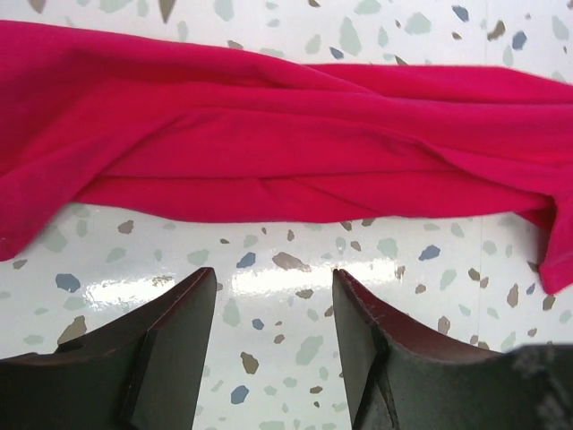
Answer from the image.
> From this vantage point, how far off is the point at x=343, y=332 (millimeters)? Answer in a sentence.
From the lens, the point at x=343, y=332 is about 121 mm away.
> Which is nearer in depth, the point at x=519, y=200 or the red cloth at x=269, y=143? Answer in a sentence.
Of the point at x=519, y=200 and the red cloth at x=269, y=143, nearest the camera position is the red cloth at x=269, y=143.
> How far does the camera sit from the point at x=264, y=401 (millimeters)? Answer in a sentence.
Seen from the camera, the point at x=264, y=401 lies at a depth of 267 mm.
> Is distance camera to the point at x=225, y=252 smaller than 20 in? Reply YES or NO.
YES
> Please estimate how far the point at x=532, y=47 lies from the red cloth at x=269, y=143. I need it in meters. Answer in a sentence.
Between the point at x=532, y=47 and the red cloth at x=269, y=143, the distance is 0.238 m.
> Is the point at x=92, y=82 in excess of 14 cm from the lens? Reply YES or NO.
YES
